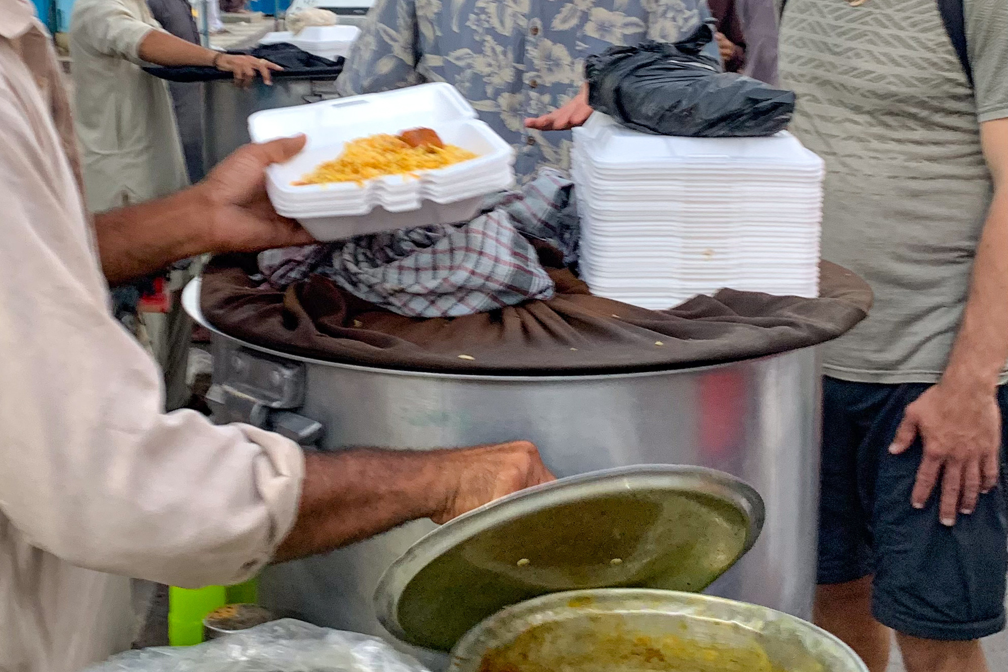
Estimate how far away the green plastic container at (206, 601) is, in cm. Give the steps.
Edges: (168, 606), (254, 600)
Actual size ≈ 12.7 cm
Size in the image = √((254 − 168)² + (606 − 600)²) = 86 px
Focal length ≈ 1280 px
Distance = focal length × actual size ÷ size in the image = 1280 × 12.7 ÷ 86 = 189.0 cm
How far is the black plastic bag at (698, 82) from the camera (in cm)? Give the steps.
Edges: (589, 95), (794, 95)
Actual size ≈ 29.4 cm
Size in the image = 794 − 589 = 205 px
Distance = focal length × actual size ÷ size in the image = 1280 × 29.4 ÷ 205 = 183.6 cm
